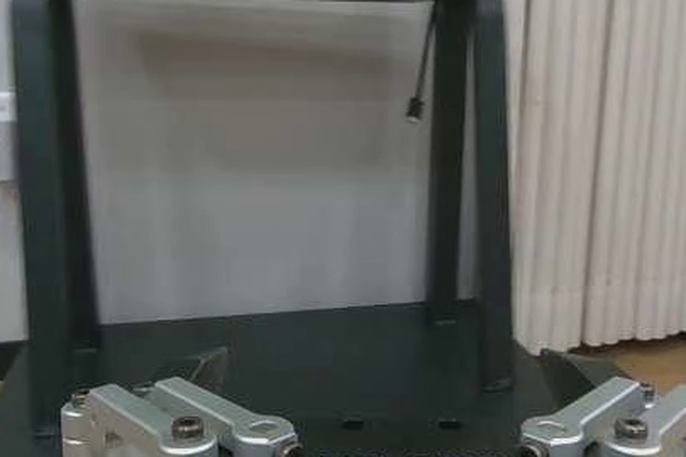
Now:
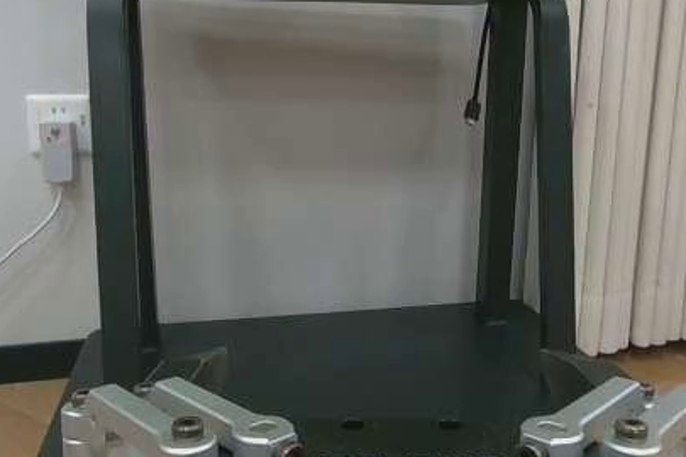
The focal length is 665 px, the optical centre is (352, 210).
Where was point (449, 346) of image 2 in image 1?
[394, 346]
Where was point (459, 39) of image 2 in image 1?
[408, 37]
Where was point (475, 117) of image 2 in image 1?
[417, 115]
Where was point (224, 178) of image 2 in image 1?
[169, 177]
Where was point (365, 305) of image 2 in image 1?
[315, 305]
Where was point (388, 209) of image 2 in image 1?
[338, 208]
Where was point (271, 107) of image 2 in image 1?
[216, 105]
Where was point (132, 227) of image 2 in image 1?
[57, 227]
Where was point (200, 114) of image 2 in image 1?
[143, 112]
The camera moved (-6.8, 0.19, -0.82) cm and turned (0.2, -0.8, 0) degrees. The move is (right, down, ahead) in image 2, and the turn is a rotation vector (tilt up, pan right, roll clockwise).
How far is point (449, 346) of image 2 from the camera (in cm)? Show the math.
Same point in image 1: (394, 346)
Lens distortion: small
Without the rotation = (394, 346) rotated by (-0.2, 0.8, 0) degrees = (403, 349)
Parallax in x = 403 - 449 = -46 px
Pixels from centre = 403 - 352 = 51 px
Depth = (focal length * move right - pixels from centre * move ahead) / parallax = (665 * (-6.8) - 51 * (-0.82)) / (-46) = (-4522 - (-41.82)) / (-46) = -4480.18 / (-46) = 97.4 cm
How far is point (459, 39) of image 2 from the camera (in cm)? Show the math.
Same point in image 1: (408, 37)
Lens distortion: small
Without the rotation = (408, 37) rotated by (-0.2, 0.8, 0) degrees = (417, 39)
Parallax in x = 417 - 459 = -42 px
Pixels from centre = 417 - 352 = 65 px
Depth = (focal length * move right - pixels from centre * move ahead) / parallax = (665 * (-6.8) - 65 * (-0.82)) / (-42) = (-4522 - (-53.3)) / (-42) = -4468.7 / (-42) = 106.4 cm
